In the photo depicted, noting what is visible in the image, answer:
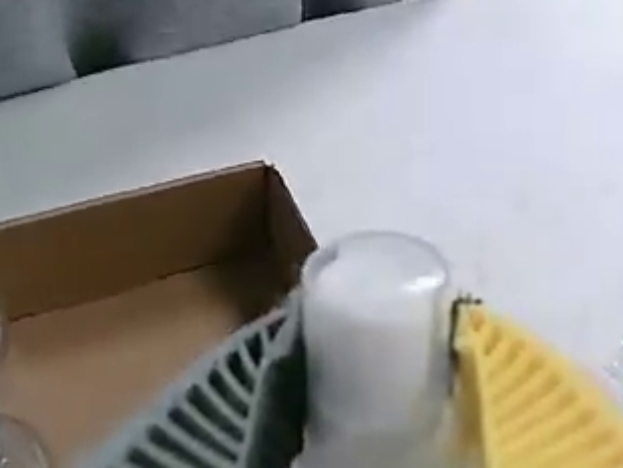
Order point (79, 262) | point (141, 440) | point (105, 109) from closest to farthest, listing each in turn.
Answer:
1. point (141, 440)
2. point (79, 262)
3. point (105, 109)

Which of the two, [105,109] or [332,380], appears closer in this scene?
[332,380]

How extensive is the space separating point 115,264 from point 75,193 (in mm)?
72

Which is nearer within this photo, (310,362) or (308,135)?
(310,362)

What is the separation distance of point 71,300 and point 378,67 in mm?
223

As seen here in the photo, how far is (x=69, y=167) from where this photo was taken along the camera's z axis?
17.99 inches

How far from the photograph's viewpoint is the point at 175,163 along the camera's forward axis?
46.1cm

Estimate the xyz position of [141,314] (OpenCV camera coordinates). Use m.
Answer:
(-0.069, 0.032, 0.391)

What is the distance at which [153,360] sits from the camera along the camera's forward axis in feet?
1.233

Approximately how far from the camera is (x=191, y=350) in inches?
14.90

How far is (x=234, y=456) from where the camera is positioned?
0.101 metres

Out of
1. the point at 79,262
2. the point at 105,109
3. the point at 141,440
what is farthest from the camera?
the point at 105,109

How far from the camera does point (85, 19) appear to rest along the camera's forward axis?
0.485 meters

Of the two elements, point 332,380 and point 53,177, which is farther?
point 53,177

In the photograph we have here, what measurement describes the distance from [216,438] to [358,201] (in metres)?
0.344

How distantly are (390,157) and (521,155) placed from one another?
7.0cm

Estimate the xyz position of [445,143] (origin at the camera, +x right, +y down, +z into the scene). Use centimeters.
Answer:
(7.0, -4.7, 47.2)

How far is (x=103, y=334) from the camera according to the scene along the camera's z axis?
1.259 feet

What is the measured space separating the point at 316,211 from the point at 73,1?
168 millimetres

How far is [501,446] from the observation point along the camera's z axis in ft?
0.325

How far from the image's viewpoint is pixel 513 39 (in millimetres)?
541

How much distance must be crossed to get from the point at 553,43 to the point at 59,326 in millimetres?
330

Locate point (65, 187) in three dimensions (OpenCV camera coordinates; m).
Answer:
(-0.116, -0.023, 0.447)
